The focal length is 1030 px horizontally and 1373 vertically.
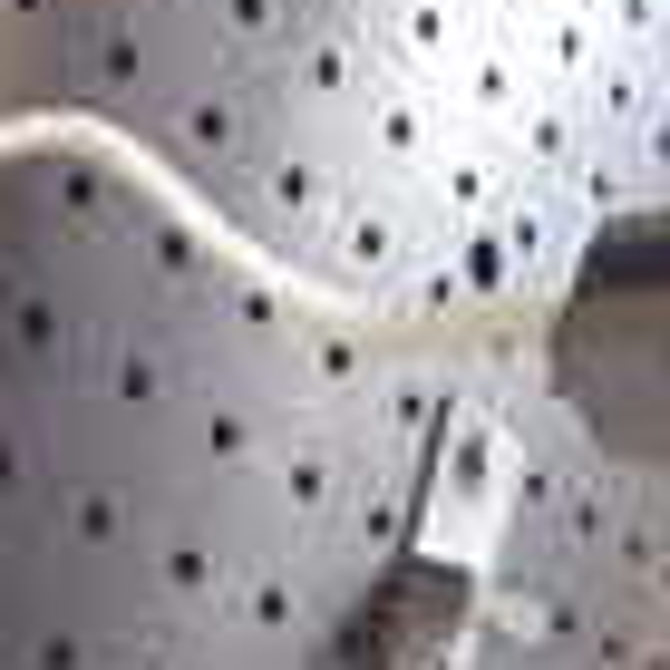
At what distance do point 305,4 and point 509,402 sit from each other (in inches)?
4.07

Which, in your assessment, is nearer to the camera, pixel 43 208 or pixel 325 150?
pixel 43 208

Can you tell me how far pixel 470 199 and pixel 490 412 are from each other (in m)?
0.046

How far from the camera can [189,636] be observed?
0.773 feet

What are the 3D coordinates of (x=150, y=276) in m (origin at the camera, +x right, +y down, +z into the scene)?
(-0.042, -0.010, 0.230)

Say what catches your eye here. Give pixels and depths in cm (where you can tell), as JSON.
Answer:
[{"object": "cable", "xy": [140, 179]}, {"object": "fixture", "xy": [451, 626], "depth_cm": 26.4}]

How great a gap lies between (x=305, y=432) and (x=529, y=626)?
6.9 centimetres

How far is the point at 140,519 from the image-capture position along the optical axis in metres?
0.229

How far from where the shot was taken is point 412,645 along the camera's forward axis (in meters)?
0.259

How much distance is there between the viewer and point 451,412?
0.897 ft

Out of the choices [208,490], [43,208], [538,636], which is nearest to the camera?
[43,208]

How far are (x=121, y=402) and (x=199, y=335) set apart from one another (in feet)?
0.074

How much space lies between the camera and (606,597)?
0.313 m

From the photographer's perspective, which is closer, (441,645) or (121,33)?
(121,33)

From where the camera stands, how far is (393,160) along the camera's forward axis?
26.7cm

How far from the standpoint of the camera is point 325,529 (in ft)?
0.841

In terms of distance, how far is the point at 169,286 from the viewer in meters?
0.233

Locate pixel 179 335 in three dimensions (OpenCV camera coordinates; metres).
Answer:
(-0.036, 0.000, 0.234)
